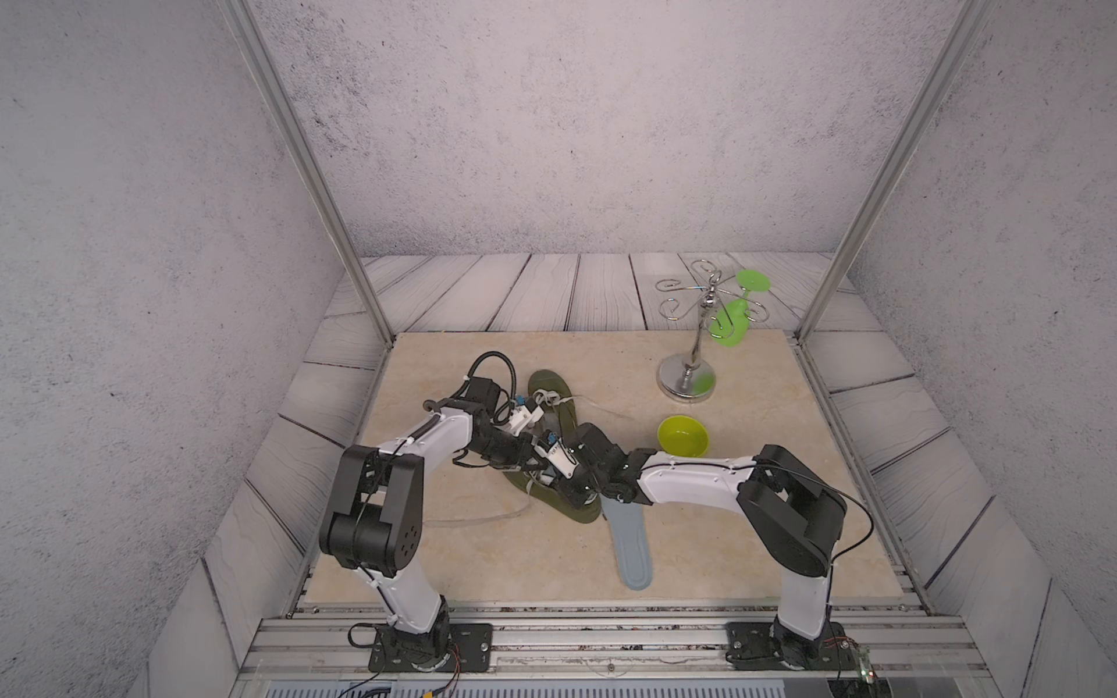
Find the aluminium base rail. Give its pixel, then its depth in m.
(899, 647), 0.759 m
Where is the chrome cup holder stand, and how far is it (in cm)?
(686, 378), 112.0 cm
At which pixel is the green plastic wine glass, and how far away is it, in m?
(734, 327), 1.025 m
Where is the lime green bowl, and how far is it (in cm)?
(685, 437), 98.7 cm
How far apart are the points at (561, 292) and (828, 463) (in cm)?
75.2
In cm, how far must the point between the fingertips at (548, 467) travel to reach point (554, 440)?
10.8
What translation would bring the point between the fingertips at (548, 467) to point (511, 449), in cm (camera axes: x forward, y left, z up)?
-7.3, 6.6, 5.0
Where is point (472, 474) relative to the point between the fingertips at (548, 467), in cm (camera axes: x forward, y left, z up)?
8.5, 17.3, -3.6
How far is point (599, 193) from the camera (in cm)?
97.2
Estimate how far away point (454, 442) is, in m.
0.642
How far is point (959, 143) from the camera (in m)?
0.764
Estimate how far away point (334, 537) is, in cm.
48.0
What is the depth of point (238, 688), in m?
0.718
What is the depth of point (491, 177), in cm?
93.9
